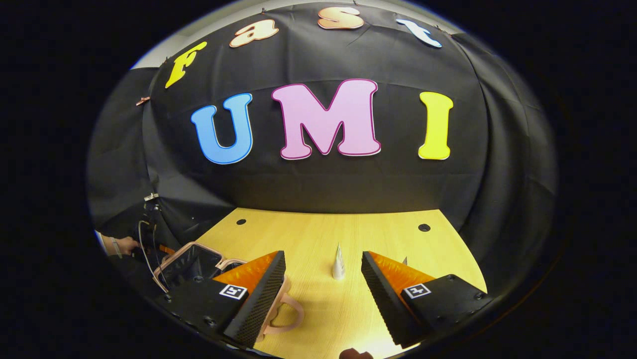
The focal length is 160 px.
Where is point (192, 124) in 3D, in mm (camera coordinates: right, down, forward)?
(-569, -302, 504)

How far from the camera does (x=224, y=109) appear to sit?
48.1cm

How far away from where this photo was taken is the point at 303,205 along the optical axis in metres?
0.687

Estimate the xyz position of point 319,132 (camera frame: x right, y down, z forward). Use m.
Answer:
(0.001, -0.194, 0.513)

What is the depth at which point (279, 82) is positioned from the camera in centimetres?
44.0

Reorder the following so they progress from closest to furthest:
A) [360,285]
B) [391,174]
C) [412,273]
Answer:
1. [412,273]
2. [360,285]
3. [391,174]

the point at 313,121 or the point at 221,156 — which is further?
the point at 221,156

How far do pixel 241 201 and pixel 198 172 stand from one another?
285 mm

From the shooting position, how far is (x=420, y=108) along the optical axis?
1.387ft

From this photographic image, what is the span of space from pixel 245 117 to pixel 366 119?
1.421 ft

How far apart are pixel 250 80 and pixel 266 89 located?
9.0cm

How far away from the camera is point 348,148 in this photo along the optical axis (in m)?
0.529

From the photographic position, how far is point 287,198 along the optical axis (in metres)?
0.676

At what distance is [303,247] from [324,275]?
15.2cm

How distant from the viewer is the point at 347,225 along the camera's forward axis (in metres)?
0.624

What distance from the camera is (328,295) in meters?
0.324

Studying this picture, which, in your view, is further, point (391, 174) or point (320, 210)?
point (320, 210)

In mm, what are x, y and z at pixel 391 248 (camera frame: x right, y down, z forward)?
(251, 251, 471)

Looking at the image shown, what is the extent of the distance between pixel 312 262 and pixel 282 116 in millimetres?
556

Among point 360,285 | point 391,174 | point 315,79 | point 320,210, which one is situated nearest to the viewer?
point 360,285

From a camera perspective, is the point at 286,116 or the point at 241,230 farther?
the point at 241,230

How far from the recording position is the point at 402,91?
409 mm

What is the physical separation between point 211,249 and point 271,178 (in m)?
0.397
